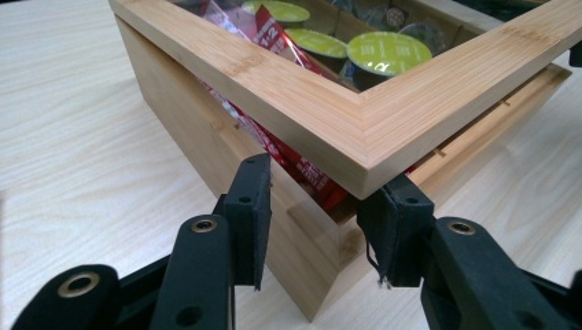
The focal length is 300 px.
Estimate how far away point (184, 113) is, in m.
0.18
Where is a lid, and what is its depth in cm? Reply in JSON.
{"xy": [386, 52], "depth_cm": 18.6}
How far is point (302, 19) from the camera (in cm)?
22.2
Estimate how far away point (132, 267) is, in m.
0.17
